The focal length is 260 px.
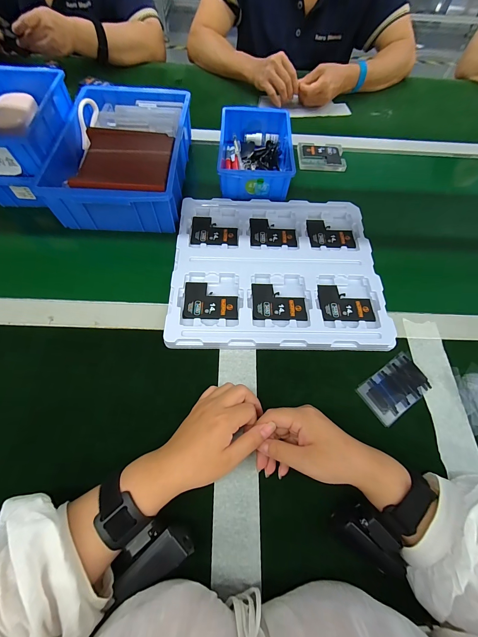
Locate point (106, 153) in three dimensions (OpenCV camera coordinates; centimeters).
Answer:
(-22.0, -27.5, 44.0)

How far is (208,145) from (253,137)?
10.4cm

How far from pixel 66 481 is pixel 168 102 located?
2.099 ft

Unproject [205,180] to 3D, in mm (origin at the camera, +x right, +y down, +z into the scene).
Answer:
(-82, -336, 644)

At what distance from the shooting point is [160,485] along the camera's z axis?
255 millimetres

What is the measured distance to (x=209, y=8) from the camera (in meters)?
0.713

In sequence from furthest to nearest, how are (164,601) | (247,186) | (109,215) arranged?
1. (247,186)
2. (109,215)
3. (164,601)

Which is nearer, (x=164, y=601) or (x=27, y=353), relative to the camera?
(x=164, y=601)

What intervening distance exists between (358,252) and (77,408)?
0.470m

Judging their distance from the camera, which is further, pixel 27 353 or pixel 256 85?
pixel 256 85

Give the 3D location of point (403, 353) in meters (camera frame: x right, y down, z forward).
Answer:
(0.239, 0.050, 0.385)

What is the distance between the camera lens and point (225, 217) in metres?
0.474

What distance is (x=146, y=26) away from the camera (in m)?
0.696

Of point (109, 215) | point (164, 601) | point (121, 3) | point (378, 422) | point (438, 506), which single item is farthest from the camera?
point (121, 3)

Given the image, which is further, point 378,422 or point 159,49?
point 159,49

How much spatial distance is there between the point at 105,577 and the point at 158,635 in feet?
0.333

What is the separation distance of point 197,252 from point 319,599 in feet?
1.396

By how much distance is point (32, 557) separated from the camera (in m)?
0.208

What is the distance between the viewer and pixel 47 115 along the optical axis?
1.413ft

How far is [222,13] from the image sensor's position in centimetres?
72.2

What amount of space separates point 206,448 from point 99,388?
16.9 centimetres

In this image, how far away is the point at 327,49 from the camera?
77.3cm

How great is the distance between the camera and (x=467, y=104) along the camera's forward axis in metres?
0.721
